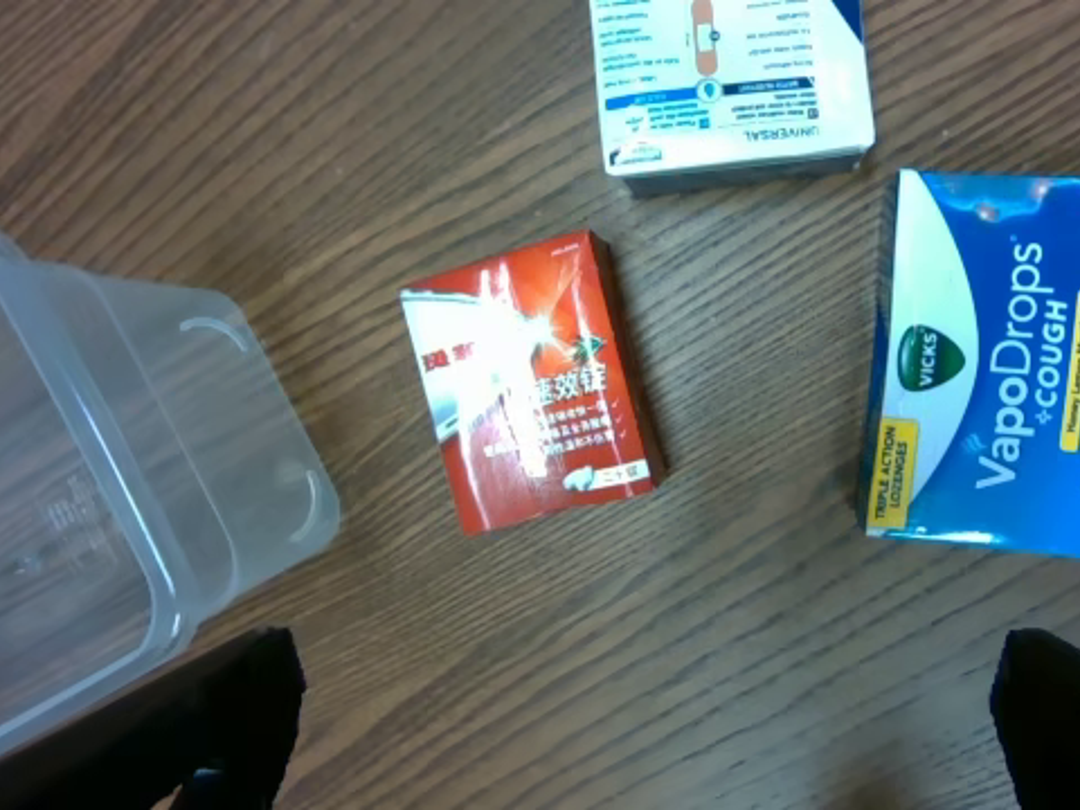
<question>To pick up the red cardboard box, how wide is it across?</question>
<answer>approximately 2.8 in</answer>
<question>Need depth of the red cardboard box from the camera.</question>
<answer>approximately 9.3 in</answer>
